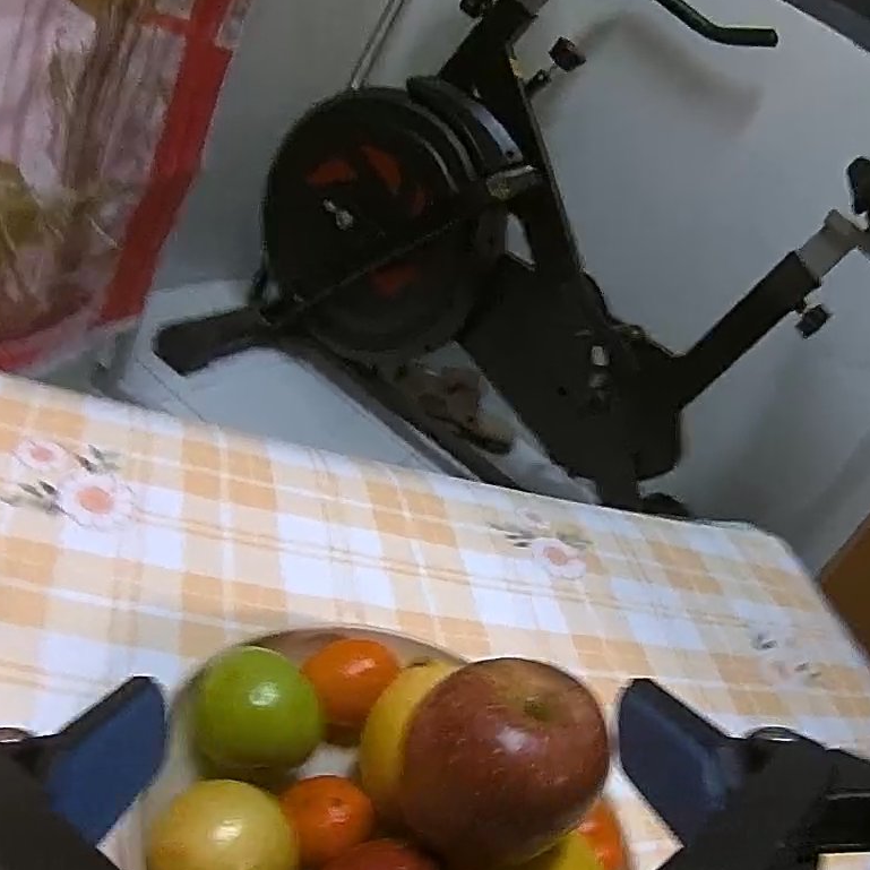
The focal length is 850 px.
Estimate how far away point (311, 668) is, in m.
0.32
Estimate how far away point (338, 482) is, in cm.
46.6
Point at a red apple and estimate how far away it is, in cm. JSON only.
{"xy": [508, 749], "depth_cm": 22.1}
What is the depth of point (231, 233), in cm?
155.1
